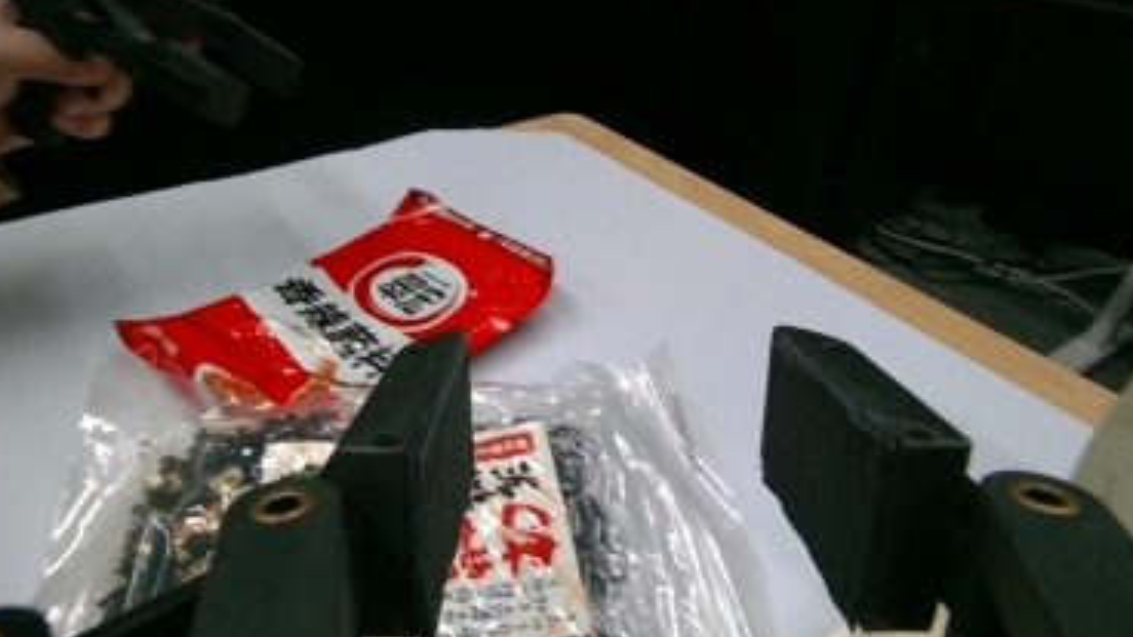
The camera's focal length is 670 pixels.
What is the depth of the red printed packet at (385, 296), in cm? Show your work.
Actual size ≈ 20.1 cm
Opposite edges: (199, 378), (515, 240)
Size in the image = √((515 - 199)² + (378 - 240)²) = 345 px
Depth = focal length × actual size / size in the image = 670 × 20.1 / 345 = 39.0 cm
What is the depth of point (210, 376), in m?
0.330
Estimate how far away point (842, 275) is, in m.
0.498
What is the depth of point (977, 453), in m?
0.346
